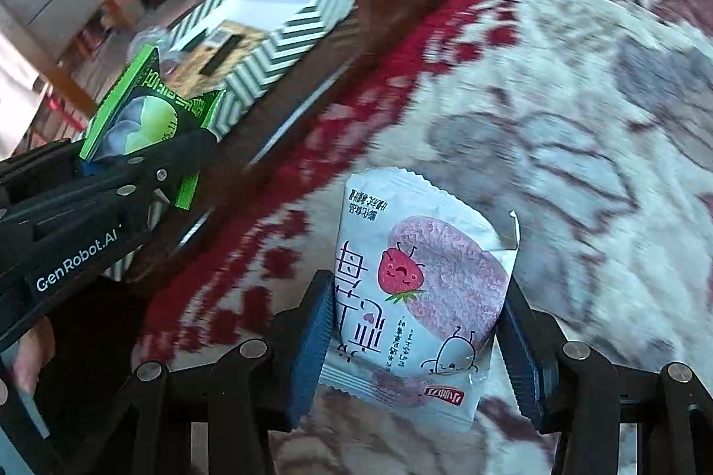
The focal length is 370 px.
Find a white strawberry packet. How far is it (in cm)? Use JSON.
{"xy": [422, 268], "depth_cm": 10.1}
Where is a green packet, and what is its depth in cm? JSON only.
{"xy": [141, 112], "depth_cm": 12.4}
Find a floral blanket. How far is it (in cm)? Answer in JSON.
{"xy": [583, 94], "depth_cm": 22.4}
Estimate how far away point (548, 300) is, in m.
0.162
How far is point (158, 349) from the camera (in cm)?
19.7
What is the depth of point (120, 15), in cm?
145.7
